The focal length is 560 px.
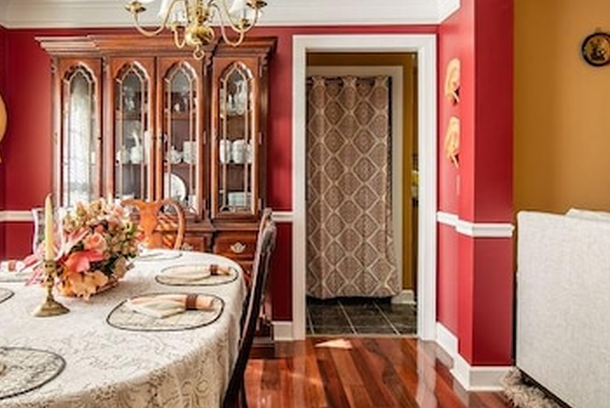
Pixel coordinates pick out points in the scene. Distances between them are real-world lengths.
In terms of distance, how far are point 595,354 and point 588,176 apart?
1.42m

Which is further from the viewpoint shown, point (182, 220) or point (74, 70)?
point (74, 70)

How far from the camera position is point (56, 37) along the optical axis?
3732 millimetres

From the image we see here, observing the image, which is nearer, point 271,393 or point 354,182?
point 271,393

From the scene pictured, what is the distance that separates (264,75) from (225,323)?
2.47 m

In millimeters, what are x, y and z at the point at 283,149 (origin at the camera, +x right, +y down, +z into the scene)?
(-168, -393, 3960)

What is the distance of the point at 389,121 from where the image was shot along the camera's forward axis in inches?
208

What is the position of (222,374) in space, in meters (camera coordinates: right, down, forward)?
(-0.24, 0.47, 1.56)

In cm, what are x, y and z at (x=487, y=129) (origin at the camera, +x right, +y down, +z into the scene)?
(100, -42, 324)

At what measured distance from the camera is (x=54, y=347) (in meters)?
1.29

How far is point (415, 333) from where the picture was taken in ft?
14.1

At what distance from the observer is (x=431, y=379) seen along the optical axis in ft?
11.0

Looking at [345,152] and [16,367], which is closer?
[16,367]

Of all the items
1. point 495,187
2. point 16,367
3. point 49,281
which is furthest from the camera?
point 495,187

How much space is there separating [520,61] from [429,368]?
6.43 feet

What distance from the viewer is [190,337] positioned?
139 cm

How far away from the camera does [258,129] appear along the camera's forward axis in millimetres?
3715

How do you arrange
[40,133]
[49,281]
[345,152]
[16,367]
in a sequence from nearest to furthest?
[16,367]
[49,281]
[40,133]
[345,152]

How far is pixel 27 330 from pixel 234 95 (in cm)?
259

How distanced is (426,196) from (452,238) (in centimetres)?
44

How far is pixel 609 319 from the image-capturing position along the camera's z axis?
251 cm

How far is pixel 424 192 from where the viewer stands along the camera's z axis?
13.4ft

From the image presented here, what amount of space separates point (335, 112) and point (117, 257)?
367 centimetres
